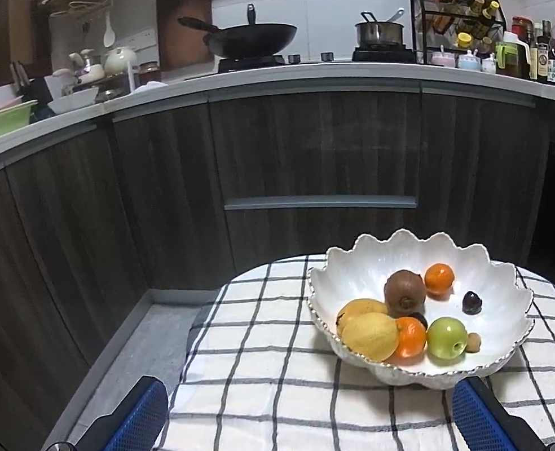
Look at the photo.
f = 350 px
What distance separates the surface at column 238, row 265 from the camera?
In this image, the depth of the surface at column 238, row 265 is roughly 117.5 centimetres.

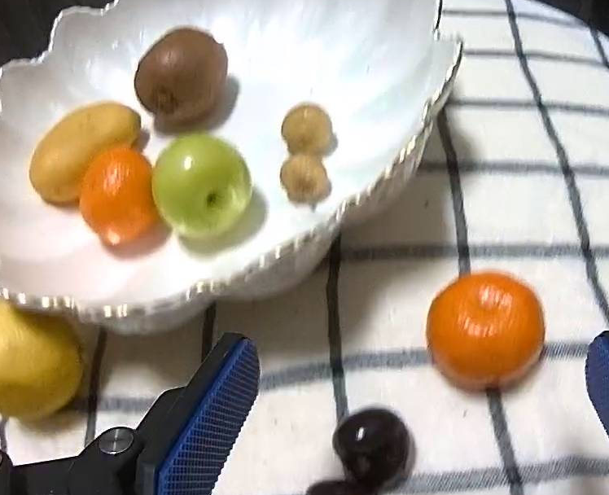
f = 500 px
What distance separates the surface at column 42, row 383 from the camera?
In this image, the depth of the surface at column 42, row 383 is roughly 19.2 centimetres.

